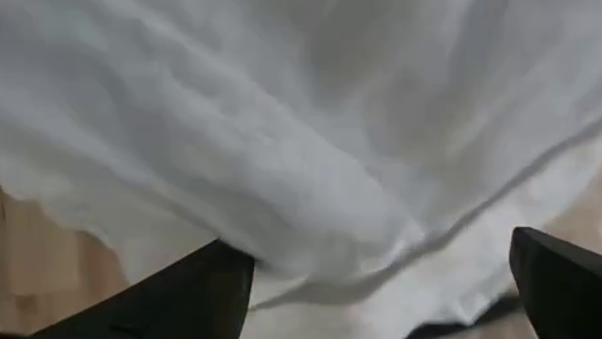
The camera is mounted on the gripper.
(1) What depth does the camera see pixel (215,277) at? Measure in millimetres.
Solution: About 83 millimetres
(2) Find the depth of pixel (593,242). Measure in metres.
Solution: About 0.249 metres
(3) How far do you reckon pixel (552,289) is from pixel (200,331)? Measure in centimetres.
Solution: About 7.0 centimetres
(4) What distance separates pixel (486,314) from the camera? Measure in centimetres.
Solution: About 24.3 centimetres
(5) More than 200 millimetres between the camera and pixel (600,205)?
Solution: Yep
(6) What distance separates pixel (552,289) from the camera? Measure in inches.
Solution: About 3.3 inches
